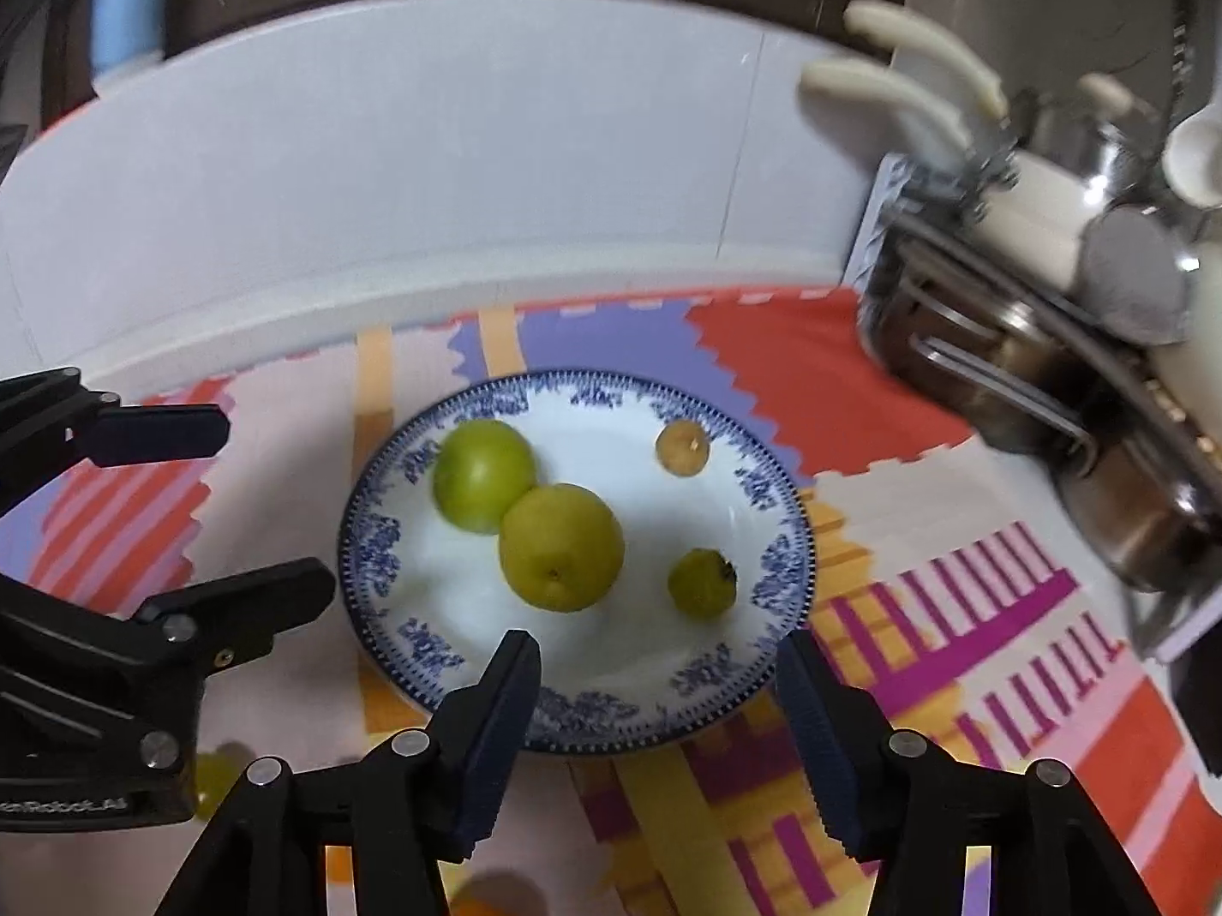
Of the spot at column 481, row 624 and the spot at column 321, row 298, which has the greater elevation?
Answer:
spot at column 321, row 298
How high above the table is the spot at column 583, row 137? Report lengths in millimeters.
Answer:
137
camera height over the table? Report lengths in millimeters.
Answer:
192
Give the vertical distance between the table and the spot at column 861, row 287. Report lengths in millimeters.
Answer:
42
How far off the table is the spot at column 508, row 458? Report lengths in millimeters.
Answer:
39
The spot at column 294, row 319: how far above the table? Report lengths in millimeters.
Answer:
34
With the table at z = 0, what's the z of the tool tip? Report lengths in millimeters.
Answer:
74
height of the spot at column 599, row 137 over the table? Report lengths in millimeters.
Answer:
137
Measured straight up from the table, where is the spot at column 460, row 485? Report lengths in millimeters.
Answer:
30
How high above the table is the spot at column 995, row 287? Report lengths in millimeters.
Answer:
114
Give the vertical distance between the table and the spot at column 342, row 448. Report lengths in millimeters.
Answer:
0
